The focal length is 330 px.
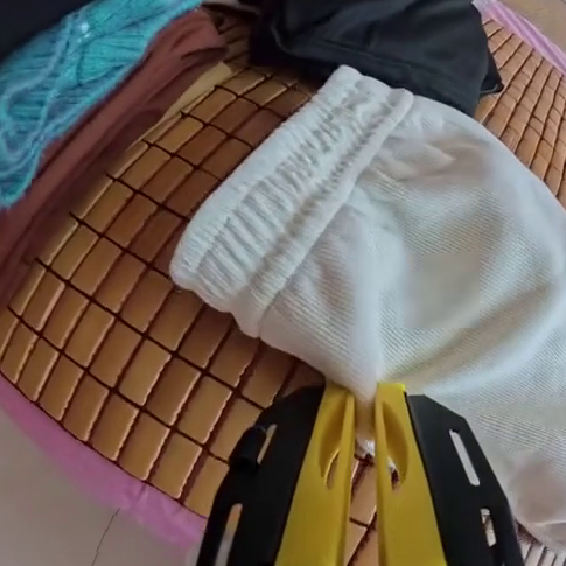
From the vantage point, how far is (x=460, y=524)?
5.0cm

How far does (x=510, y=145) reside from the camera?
259 mm

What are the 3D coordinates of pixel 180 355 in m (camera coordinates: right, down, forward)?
(-0.056, 0.035, 0.171)

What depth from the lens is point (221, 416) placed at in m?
0.16

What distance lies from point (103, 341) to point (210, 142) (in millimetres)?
139

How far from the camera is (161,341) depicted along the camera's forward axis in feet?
0.57

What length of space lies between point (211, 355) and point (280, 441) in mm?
95

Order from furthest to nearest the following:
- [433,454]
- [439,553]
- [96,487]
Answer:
[96,487], [433,454], [439,553]

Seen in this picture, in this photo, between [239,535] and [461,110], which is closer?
[239,535]

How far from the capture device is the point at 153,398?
0.16m

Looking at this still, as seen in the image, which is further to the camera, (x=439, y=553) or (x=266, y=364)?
(x=266, y=364)

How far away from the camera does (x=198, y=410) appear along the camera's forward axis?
0.16 m

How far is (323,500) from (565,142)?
45.0cm

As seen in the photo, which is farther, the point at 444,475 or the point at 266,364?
the point at 266,364

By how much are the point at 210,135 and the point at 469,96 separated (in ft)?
0.65

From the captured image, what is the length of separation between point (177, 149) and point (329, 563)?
0.768 ft

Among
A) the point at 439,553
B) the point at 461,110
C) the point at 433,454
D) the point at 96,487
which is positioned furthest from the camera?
the point at 461,110

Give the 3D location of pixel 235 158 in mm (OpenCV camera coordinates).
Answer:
(-34, -82, 216)

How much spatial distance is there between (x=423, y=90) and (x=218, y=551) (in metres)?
0.28

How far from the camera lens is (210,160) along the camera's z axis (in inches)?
8.42

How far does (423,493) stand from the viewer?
0.199ft

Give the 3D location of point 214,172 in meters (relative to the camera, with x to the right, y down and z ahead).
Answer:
(-0.045, -0.071, 0.211)

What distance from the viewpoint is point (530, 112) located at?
292 mm
